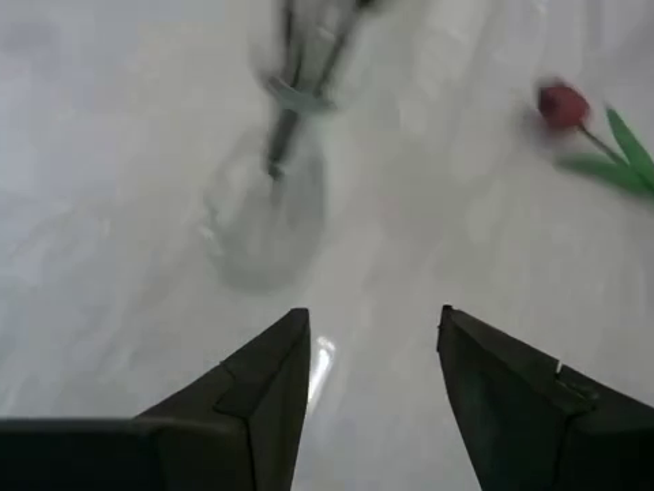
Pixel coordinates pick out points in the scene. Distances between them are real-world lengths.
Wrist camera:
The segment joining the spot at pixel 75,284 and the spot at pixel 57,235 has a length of 30 millimeters.
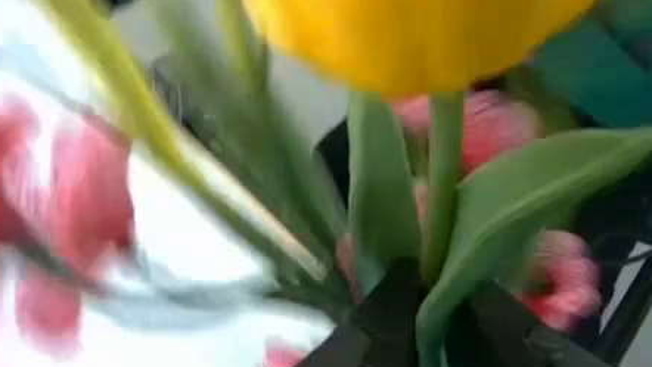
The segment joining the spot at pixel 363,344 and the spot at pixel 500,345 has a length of 19 millimeters.
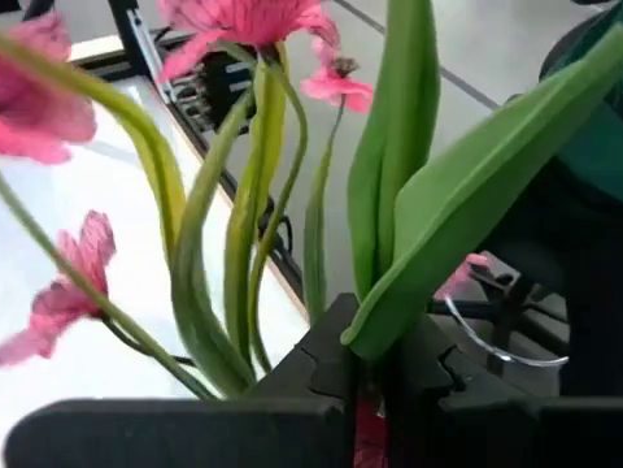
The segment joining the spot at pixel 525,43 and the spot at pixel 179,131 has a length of 3296 millimeters.
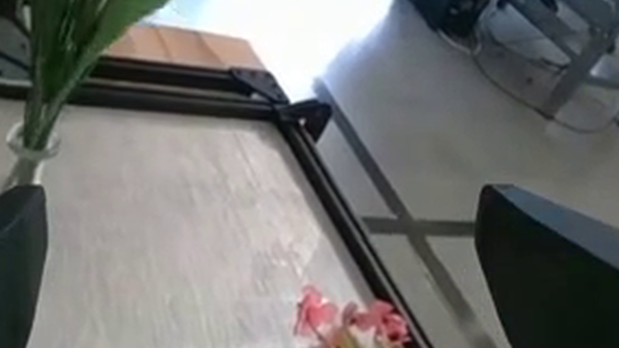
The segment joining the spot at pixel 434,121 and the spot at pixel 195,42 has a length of 2109 millimeters.
